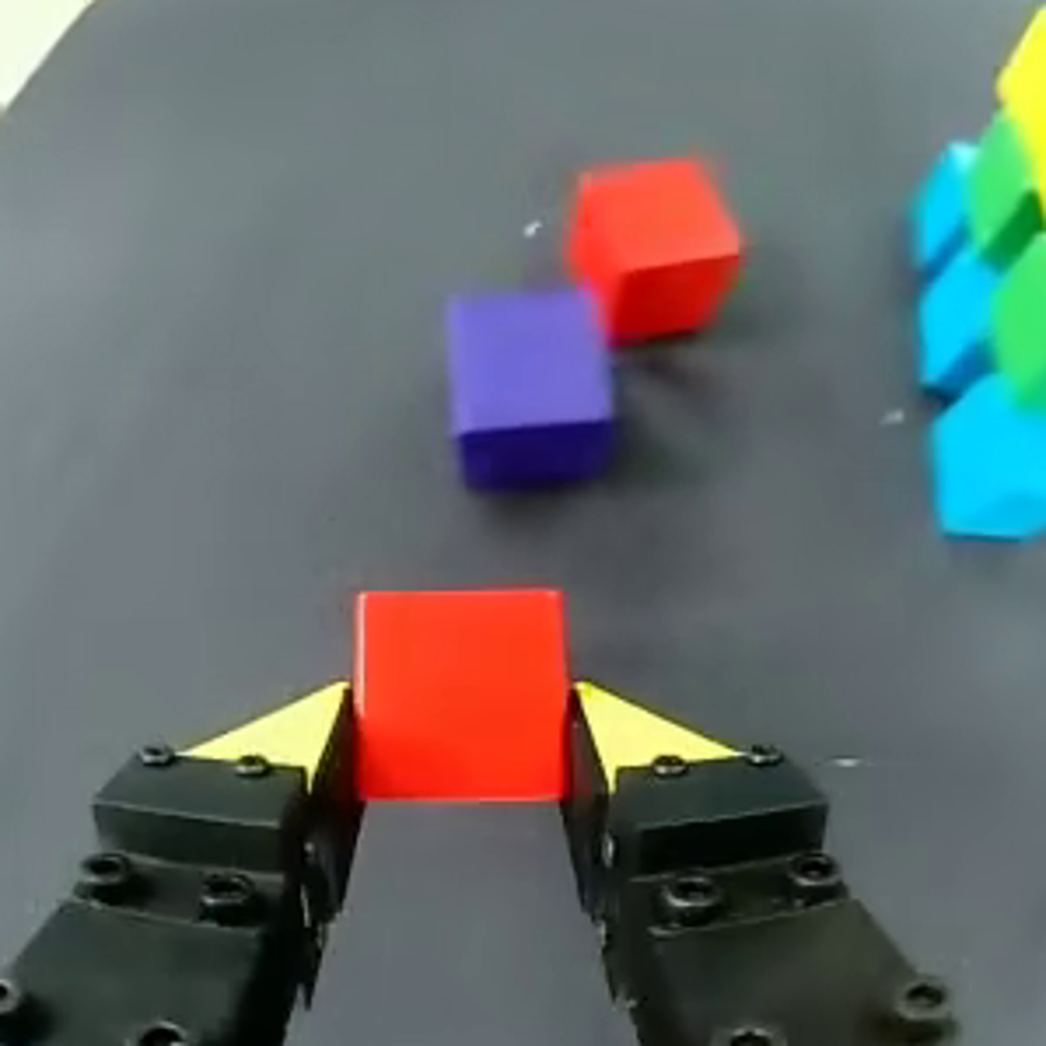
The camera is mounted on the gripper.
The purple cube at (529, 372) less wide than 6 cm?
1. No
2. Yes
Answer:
2
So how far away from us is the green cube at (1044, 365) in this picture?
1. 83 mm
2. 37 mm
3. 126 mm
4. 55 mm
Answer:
3
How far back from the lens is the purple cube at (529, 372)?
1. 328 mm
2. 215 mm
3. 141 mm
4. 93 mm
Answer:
3
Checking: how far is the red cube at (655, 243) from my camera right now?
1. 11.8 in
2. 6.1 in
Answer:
2
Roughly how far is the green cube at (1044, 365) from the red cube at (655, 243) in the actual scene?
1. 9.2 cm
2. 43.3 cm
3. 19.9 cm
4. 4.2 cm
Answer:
1
